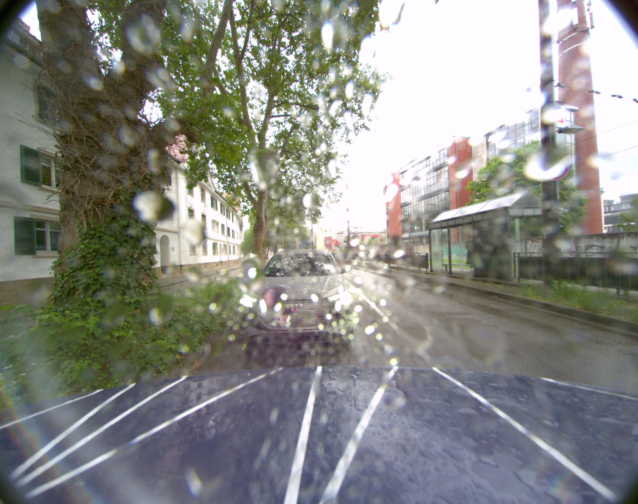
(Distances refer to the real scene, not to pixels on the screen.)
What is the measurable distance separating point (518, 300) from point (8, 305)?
17462 millimetres

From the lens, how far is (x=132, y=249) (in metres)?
3.15

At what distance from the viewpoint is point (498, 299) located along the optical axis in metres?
6.61

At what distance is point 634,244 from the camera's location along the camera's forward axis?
1078 centimetres

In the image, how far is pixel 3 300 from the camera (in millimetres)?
8347

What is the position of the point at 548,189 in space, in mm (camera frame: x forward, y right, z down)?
(21832, 22216, -6291)

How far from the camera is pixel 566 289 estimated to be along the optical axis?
531 cm

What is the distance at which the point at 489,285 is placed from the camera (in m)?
8.15

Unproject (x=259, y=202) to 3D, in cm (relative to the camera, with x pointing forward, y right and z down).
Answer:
(1056, -286, -247)

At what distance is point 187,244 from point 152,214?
20.0 m

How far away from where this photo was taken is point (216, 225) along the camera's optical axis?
3025 centimetres

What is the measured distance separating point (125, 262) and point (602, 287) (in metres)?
9.86

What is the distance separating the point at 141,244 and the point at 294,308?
2542 mm

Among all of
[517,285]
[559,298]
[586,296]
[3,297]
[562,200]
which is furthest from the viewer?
[562,200]

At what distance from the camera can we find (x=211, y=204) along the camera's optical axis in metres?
28.1

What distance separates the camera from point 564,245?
44.3 ft

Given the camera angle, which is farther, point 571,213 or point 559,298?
point 571,213

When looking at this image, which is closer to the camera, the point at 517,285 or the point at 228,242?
the point at 517,285

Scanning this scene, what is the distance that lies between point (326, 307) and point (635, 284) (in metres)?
7.09

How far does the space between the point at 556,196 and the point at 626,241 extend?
14.5 metres

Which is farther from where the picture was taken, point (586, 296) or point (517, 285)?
point (517, 285)

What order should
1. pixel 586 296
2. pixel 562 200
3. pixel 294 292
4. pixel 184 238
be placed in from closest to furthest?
pixel 294 292 < pixel 586 296 < pixel 184 238 < pixel 562 200

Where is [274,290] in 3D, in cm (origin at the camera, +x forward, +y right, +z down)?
(367, -75, 59)
